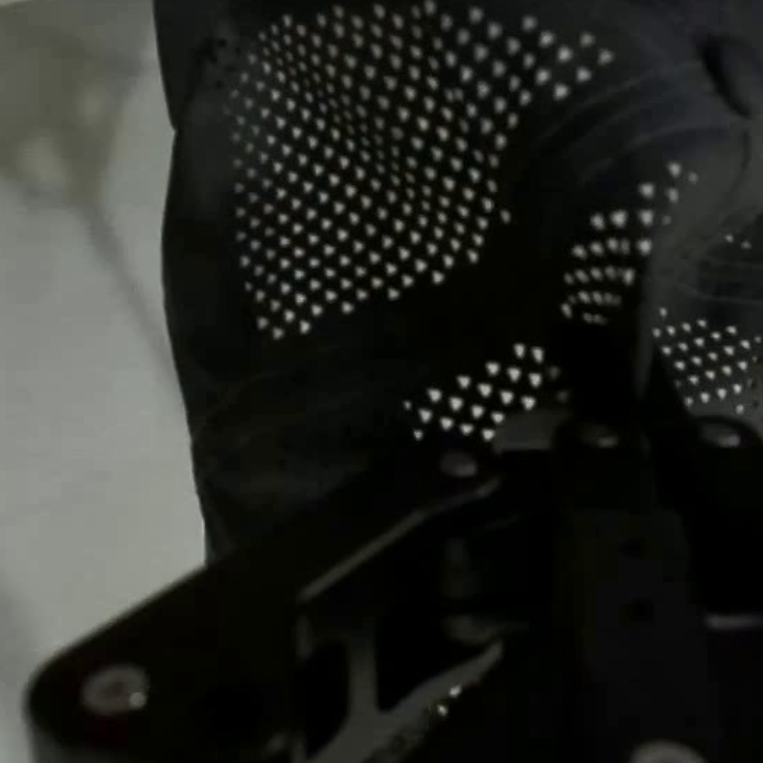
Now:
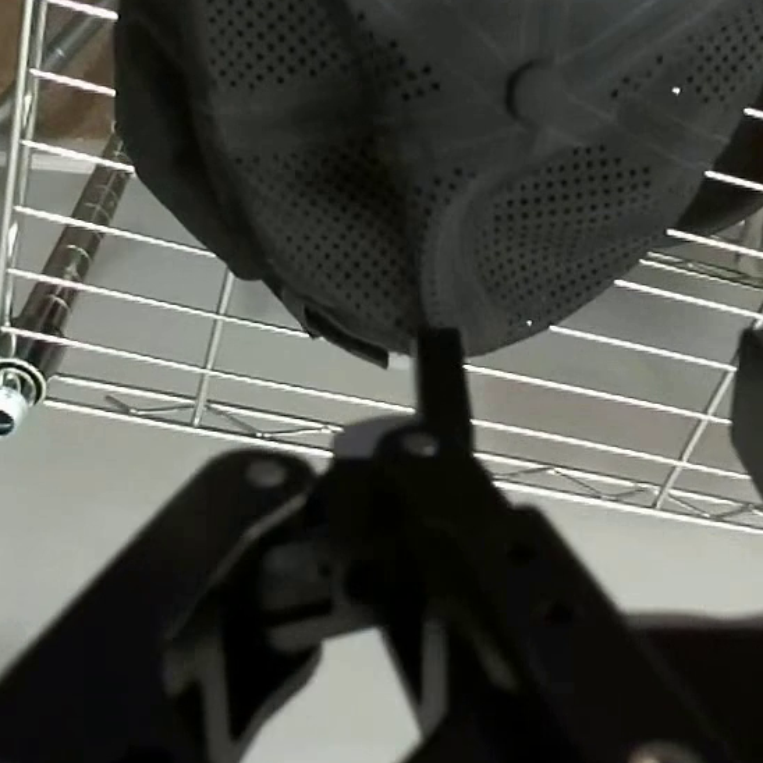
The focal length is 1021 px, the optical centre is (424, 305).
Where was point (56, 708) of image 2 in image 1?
on the gripper
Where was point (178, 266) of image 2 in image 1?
hidden
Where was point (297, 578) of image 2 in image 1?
on the gripper
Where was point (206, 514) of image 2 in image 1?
on the gripper
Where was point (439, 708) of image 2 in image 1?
on the gripper
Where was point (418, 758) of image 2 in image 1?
on the gripper
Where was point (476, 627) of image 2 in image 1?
on the gripper
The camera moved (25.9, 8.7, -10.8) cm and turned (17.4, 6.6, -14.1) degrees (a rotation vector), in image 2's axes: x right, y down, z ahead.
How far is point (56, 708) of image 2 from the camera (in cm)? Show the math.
In image 1: it moves with the camera, so can't triangulate
Depth: about 8.3 cm
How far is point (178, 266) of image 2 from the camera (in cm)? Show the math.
In image 1: hidden, so can't triangulate
Depth: about 120.0 cm
